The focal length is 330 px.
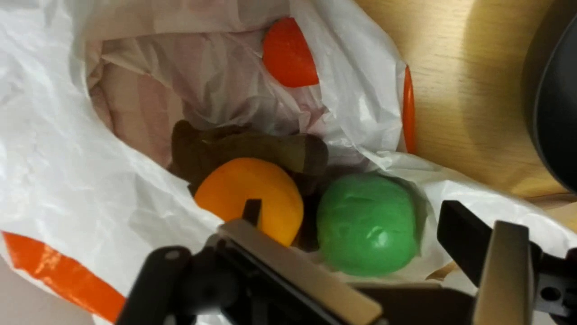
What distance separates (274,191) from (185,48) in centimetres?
13.1

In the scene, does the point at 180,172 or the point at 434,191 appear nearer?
the point at 434,191

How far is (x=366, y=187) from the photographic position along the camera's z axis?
236 millimetres

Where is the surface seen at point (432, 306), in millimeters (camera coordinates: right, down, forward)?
(37, 37, 87)

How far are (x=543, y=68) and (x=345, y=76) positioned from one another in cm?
10.0

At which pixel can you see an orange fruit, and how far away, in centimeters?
(234, 185), 20.6 centimeters

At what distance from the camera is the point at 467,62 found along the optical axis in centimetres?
23.0

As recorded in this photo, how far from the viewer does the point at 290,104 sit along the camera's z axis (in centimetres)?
25.6

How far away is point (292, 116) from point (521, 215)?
16.4 cm

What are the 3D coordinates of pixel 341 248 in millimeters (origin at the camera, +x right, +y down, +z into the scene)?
(36, 60, 235)

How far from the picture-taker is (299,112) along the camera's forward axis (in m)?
0.258

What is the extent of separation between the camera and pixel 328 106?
204 mm

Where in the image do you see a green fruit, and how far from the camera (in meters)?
(367, 229), 0.227 meters

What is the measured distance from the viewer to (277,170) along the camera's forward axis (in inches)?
8.90

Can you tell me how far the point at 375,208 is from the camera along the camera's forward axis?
0.228 metres

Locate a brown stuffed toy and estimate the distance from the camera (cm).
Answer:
[253,144], 24.1 cm

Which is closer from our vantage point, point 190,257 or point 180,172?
point 190,257

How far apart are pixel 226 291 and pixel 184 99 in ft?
0.642

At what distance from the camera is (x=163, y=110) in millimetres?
279

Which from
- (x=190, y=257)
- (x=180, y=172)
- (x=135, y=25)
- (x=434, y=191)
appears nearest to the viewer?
(x=190, y=257)
